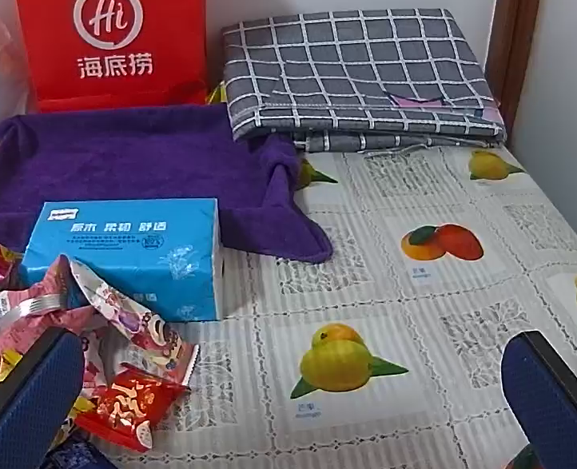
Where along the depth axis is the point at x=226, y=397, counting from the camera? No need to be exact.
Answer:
About 326 millimeters
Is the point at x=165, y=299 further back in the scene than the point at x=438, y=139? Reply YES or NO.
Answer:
NO
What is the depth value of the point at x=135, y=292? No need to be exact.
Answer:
About 353 millimeters
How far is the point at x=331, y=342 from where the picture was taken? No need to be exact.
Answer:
About 368 millimeters
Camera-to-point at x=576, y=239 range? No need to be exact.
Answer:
About 462 millimeters
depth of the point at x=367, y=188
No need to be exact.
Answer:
About 517 millimeters
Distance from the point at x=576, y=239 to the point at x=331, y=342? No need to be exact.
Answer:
About 299 millimeters
